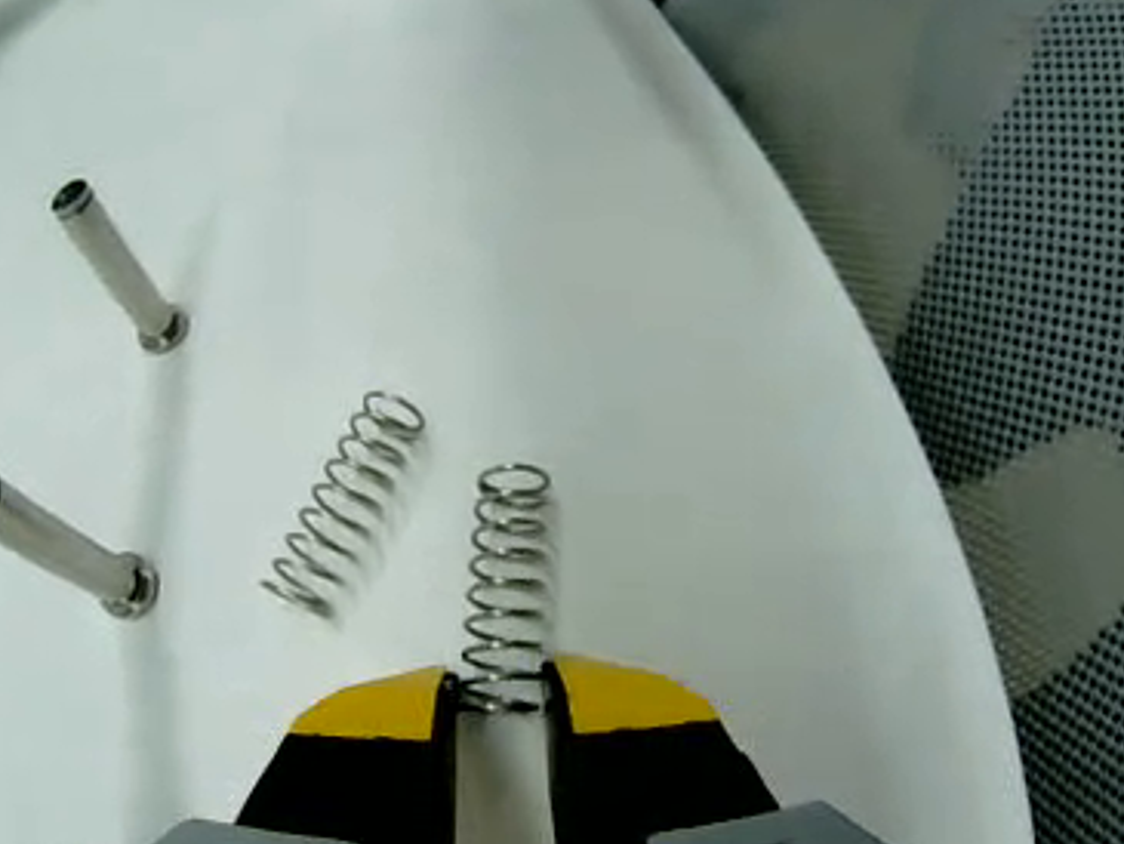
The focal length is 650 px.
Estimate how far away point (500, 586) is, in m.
0.134
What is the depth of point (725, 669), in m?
0.119
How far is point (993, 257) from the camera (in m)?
0.158
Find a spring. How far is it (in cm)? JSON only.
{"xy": [506, 623], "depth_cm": 13.0}
